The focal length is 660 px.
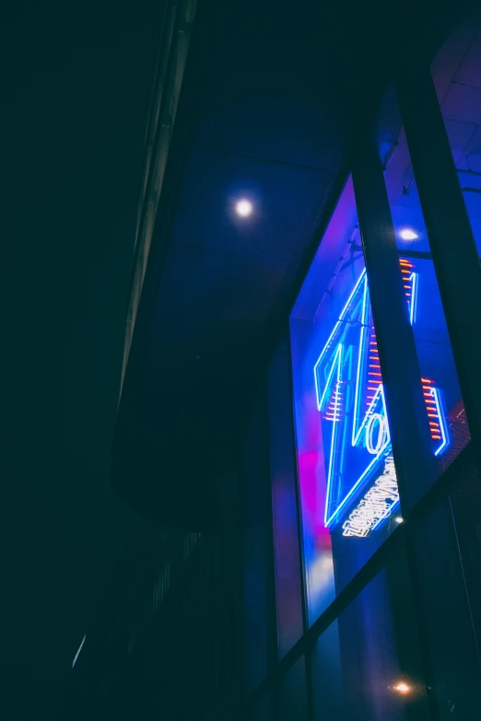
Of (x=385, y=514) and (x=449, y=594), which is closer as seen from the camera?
(x=449, y=594)

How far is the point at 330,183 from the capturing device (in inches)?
229

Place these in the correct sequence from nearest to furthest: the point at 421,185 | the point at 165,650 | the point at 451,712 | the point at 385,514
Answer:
1. the point at 451,712
2. the point at 421,185
3. the point at 385,514
4. the point at 165,650

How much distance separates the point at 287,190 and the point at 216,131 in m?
0.89

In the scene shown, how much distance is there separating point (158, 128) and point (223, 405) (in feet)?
15.1

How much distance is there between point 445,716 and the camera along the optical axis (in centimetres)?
307

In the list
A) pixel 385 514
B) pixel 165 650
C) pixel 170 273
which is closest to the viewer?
pixel 385 514

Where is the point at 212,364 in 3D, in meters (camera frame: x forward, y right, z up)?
(7.79, -0.33, -0.04)

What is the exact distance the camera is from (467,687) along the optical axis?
3.10m

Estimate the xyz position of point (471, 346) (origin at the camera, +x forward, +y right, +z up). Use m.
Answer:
(3.15, 1.10, 0.07)

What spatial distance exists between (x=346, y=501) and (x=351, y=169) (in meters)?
2.69

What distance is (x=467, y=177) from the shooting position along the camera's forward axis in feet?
17.0

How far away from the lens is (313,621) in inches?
210

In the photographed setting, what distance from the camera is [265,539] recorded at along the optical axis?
698 centimetres

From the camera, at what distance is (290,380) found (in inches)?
258

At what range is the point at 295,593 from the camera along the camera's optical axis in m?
6.07

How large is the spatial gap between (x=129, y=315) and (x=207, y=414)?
5.01m

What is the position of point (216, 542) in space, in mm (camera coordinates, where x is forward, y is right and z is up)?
(10031, -370, -2766)

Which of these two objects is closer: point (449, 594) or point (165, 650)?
point (449, 594)

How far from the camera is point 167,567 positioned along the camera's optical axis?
50.8 ft

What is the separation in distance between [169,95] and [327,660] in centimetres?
677

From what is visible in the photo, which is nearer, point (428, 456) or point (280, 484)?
point (428, 456)

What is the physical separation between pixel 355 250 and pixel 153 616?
12993mm
